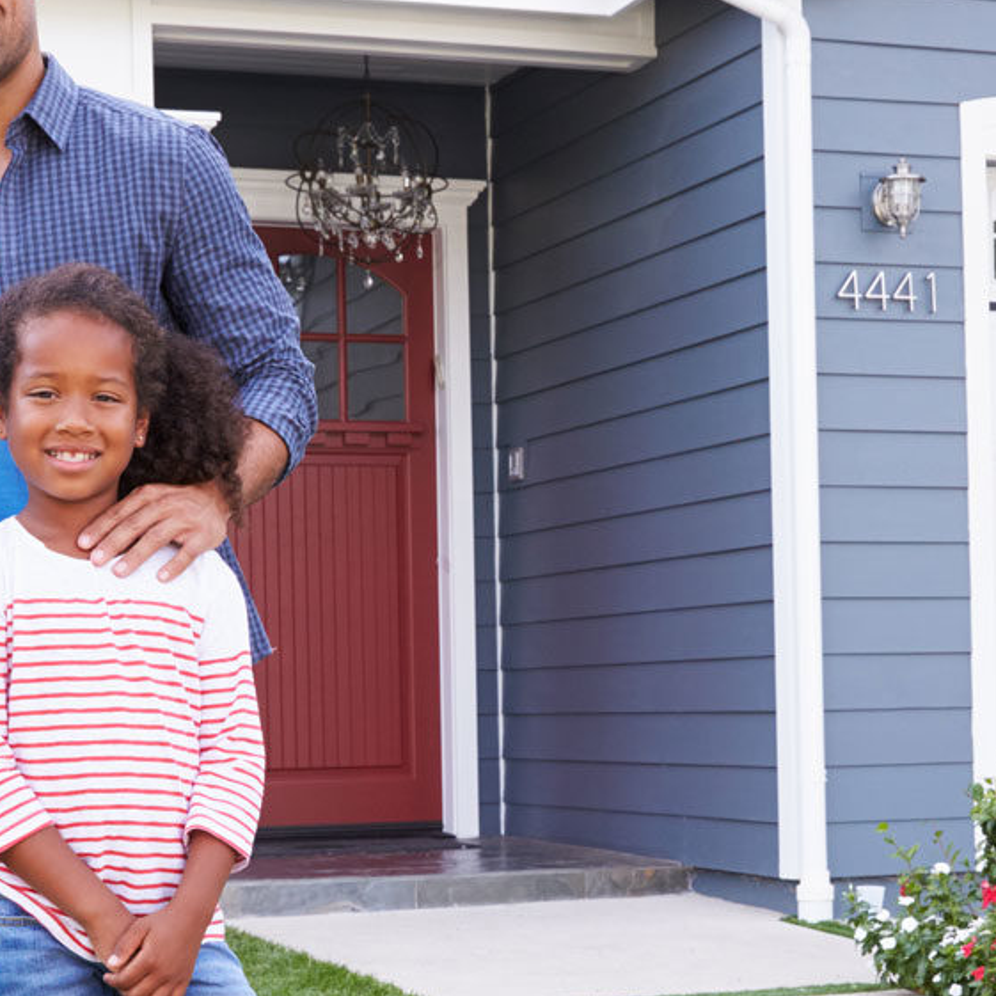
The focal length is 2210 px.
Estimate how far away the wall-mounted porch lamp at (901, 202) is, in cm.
614.5
